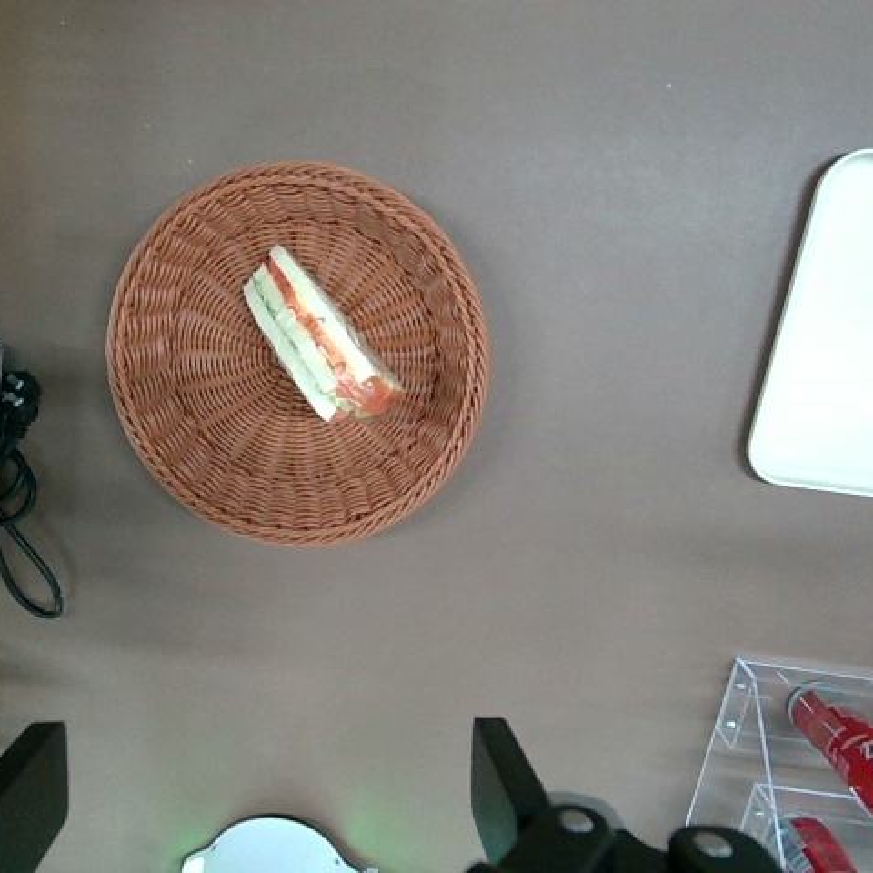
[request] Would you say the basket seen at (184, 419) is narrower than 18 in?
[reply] Yes
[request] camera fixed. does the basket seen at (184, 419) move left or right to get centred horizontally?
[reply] Right
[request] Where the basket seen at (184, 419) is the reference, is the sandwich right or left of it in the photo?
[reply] Right
